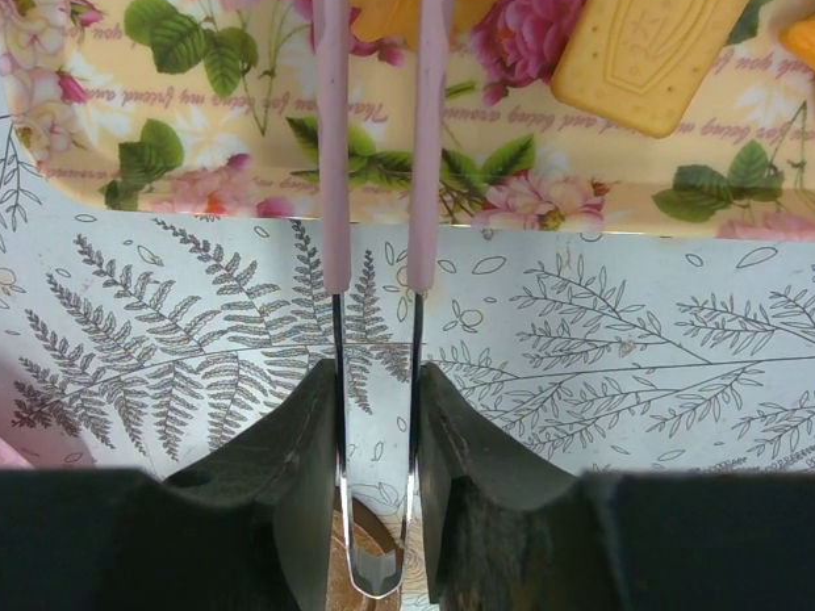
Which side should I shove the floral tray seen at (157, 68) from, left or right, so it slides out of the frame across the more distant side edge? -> Left
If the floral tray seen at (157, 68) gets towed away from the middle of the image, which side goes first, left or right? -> Left
